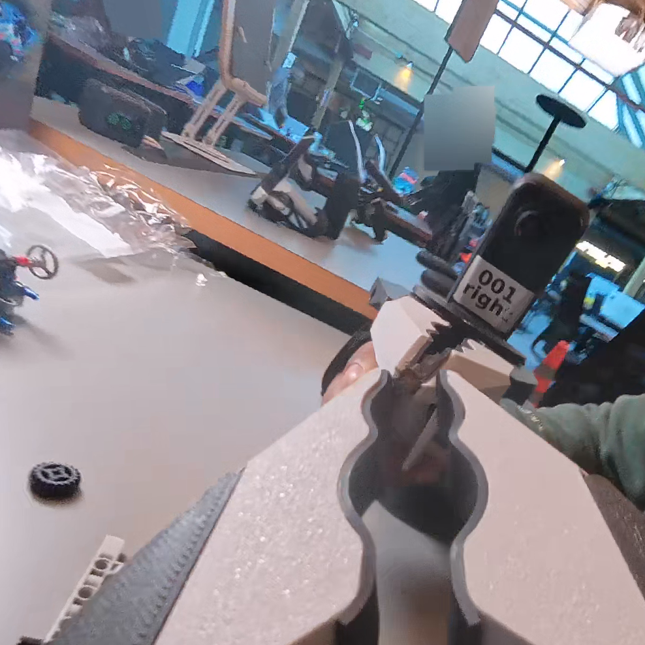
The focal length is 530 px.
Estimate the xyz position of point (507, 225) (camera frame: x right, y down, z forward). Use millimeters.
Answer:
(101, -49, 282)

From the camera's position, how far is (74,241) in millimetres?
541

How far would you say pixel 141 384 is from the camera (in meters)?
0.397

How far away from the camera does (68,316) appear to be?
1.484ft

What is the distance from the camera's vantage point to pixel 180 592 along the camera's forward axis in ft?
0.235

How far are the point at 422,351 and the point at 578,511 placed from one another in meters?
0.101

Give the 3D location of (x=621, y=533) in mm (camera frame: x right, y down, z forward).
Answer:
(47, 33, 71)

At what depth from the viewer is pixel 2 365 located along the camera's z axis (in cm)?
35.6

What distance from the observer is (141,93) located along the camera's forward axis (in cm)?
369.8

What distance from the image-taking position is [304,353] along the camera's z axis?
1.934ft

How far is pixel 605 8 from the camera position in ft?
13.760

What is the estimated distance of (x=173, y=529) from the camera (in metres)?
0.084

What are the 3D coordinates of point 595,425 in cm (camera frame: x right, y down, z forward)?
(23.1, 8.8, 40.3)
